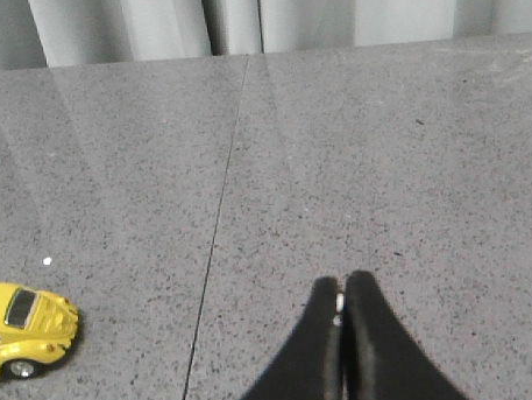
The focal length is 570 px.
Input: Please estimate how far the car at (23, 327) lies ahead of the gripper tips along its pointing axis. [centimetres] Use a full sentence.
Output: In the pointing direction, the distance still to close between the jaws and the car at (23, 327) is 15 centimetres.
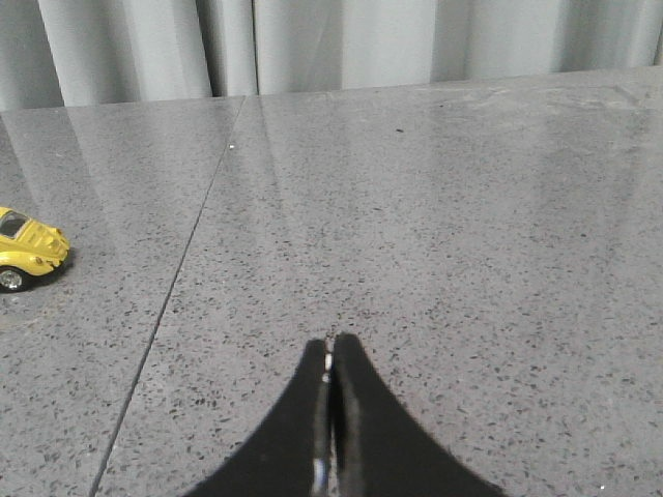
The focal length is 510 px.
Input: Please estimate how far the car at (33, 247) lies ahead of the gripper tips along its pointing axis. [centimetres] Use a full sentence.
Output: In the pointing direction, the distance still to close between the jaws and the car at (33, 247) is 16 centimetres.
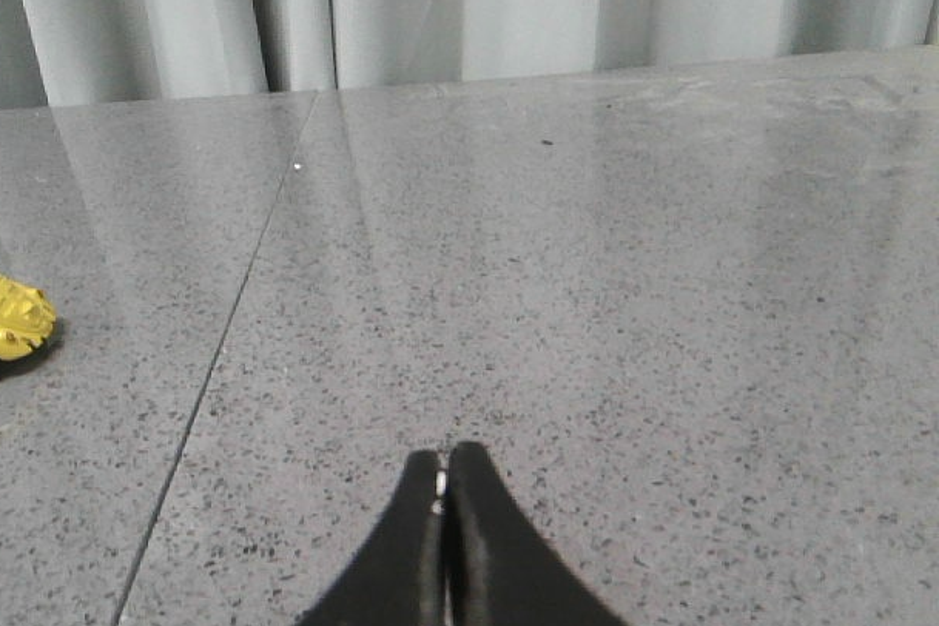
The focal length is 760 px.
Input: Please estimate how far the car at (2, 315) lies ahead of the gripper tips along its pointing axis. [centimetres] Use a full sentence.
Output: In the pointing direction, the distance still to close between the jaws and the car at (2, 315) is 16 centimetres.
